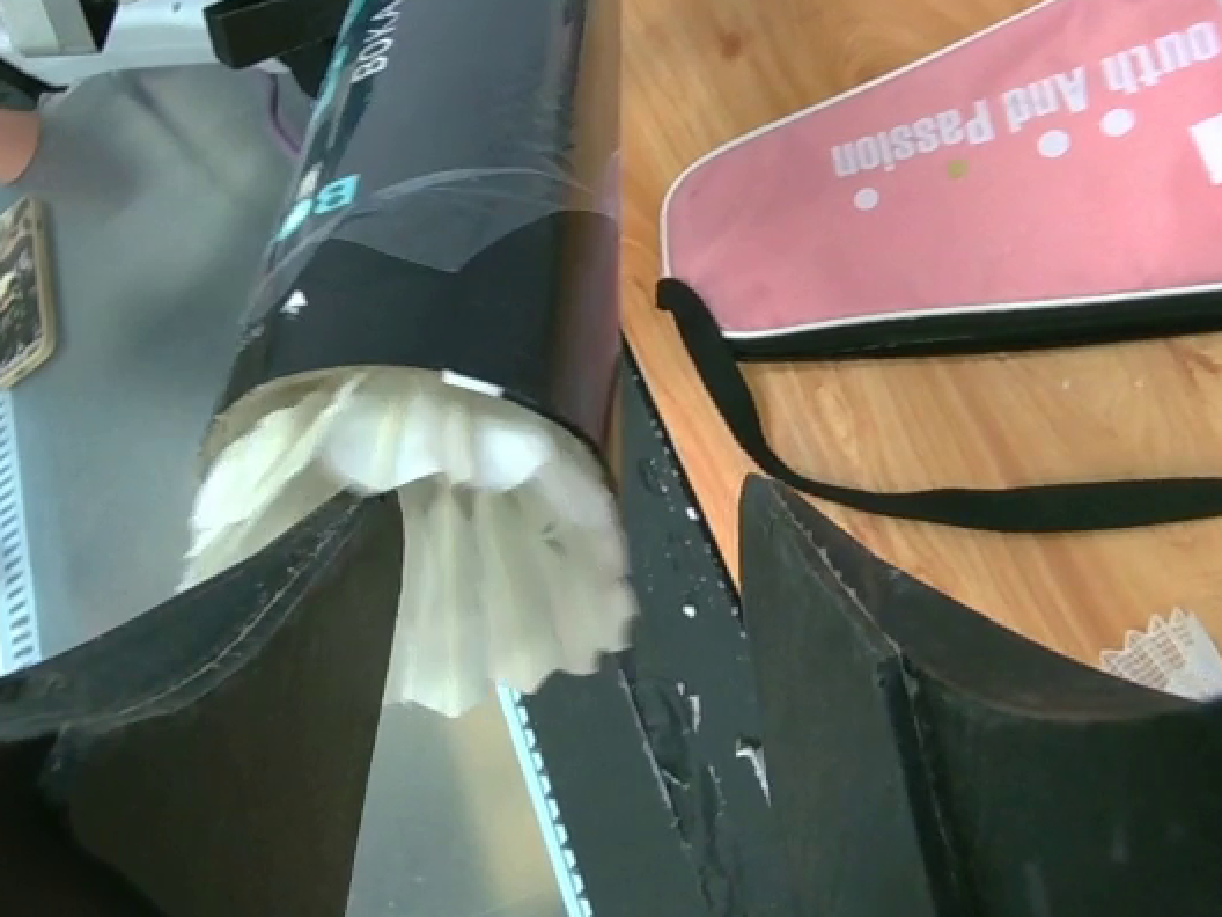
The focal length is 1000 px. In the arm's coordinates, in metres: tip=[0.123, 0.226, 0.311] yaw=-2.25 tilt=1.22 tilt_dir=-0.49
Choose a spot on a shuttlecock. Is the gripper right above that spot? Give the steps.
Shuttlecock: pixel (517, 612)
Where the gripper would land: (531, 496)
Offset right in the picture ≈ -0.011 m
Offset up in the picture ≈ -0.017 m
Picture right, in the arm's axes = (cos(yaw), sin(yaw)) = (cos(-2.25), sin(-2.25)) = (-0.628, -0.778)
Picture up, in the arm's axes = (-sin(yaw), cos(yaw)) = (0.778, -0.628)
Move = offset right × picture right + offset up × picture up = -0.011 × (-0.628, -0.778) + (-0.017) × (0.778, -0.628) = (-0.006, 0.019) m
New position = tip + move = (0.123, 0.226) + (-0.006, 0.019) = (0.117, 0.245) m
Distance to move = √((-0.006)² + 0.019²) = 0.01992 m
Lined up (within 0.02 m)? 0.01992 < 0.02, so yes
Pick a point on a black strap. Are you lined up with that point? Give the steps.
Black strap: pixel (1075, 508)
Where the gripper would land: (531, 496)
Offset right in the picture ≈ 0.067 m
Offset up in the picture ≈ 0.033 m
Picture right, in the arm's axes = (cos(yaw), sin(yaw)) = (cos(-2.25), sin(-2.25)) = (-0.628, -0.778)
Picture up, in the arm's axes = (-sin(yaw), cos(yaw)) = (0.778, -0.628)
Move = offset right × picture right + offset up × picture up = 0.067 × (-0.628, -0.778) + 0.033 × (0.778, -0.628) = (-0.016, -0.073) m
New position = tip + move = (0.123, 0.226) + (-0.016, -0.073) = (0.107, 0.153) m
Distance to move = √((-0.016)² + (-0.073)²) = 0.075 m
Lined up (within 0.02 m)? 0.075 ≥ 0.02, so no
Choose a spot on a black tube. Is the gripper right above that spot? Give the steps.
Black tube: pixel (440, 248)
Where the gripper would land: (531, 496)
Offset right in the picture ≈ -0.008 m
Offset up in the picture ≈ 0.036 m
Picture right, in the arm's axes = (cos(yaw), sin(yaw)) = (cos(-2.25), sin(-2.25)) = (-0.628, -0.778)
Picture up, in the arm's axes = (-sin(yaw), cos(yaw)) = (0.778, -0.628)
Move = offset right × picture right + offset up × picture up = -0.008 × (-0.628, -0.778) + 0.036 × (0.778, -0.628) = (0.033, -0.016) m
New position = tip + move = (0.123, 0.226) + (0.033, -0.016) = (0.156, 0.210) m
Distance to move = √(0.033² + (-0.016)²) = 0.037 m
Lined up (within 0.02 m)? 0.037 ≥ 0.02, so no
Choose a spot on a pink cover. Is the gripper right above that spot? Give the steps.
Pink cover: pixel (1012, 179)
Where the gripper would land: (531, 496)
Offset right in the picture ≈ 0.062 m
Offset up in the picture ≈ 0.170 m
Picture right, in the arm's axes = (cos(yaw), sin(yaw)) = (cos(-2.25), sin(-2.25)) = (-0.628, -0.778)
Picture up, in the arm's axes = (-sin(yaw), cos(yaw)) = (0.778, -0.628)
Move = offset right × picture right + offset up × picture up = 0.062 × (-0.628, -0.778) + 0.170 × (0.778, -0.628) = (0.093, -0.155) m
New position = tip + move = (0.123, 0.226) + (0.093, -0.155) = (0.216, 0.071) m
Distance to move = √(0.093² + (-0.155)²) = 0.181 m
Lined up (within 0.02 m)? 0.181 ≥ 0.02, so no
